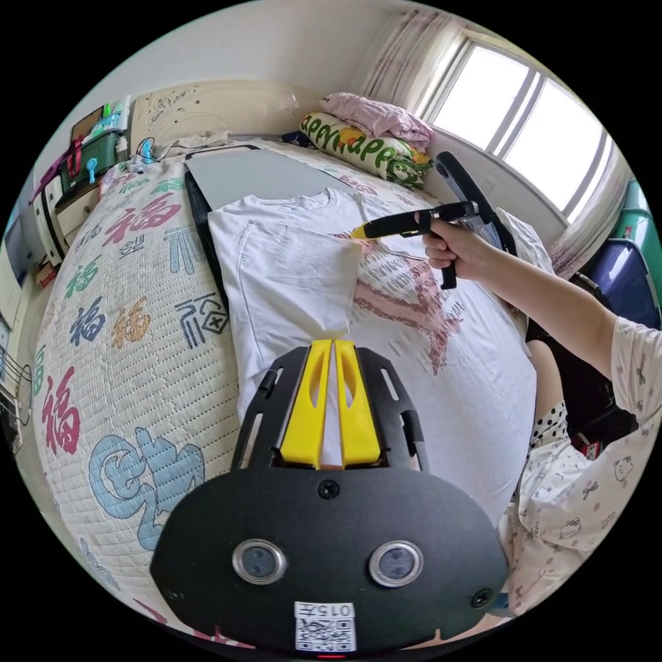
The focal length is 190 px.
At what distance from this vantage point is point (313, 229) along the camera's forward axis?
0.467 meters

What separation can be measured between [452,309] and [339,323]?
328 mm

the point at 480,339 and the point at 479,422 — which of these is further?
the point at 480,339

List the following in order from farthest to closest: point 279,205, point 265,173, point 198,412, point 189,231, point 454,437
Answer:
point 265,173 → point 279,205 → point 189,231 → point 454,437 → point 198,412

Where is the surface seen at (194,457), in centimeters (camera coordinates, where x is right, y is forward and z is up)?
(-18.3, 18.7, -15.7)

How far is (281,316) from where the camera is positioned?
1.014ft

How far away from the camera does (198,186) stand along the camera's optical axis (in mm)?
506

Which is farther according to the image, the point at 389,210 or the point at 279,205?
the point at 389,210

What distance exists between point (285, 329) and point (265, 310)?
48 mm

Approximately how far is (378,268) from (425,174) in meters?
2.218

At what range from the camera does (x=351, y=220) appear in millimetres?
553

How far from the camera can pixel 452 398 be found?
319 millimetres

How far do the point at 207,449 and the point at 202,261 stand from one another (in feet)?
1.170

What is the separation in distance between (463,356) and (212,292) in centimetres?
53.5

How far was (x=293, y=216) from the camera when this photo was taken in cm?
47.8

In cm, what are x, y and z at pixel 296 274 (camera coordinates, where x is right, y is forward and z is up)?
(-7.0, 36.4, 12.4)

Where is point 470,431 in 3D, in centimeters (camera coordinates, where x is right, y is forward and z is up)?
(26.5, 29.2, -17.8)

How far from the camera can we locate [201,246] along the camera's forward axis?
359mm

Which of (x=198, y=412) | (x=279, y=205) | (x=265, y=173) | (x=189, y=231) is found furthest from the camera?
(x=265, y=173)

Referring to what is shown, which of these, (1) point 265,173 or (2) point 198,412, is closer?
(2) point 198,412

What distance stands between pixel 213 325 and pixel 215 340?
2.9 centimetres

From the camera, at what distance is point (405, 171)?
136.4 cm

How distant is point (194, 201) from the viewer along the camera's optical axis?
44.1 cm
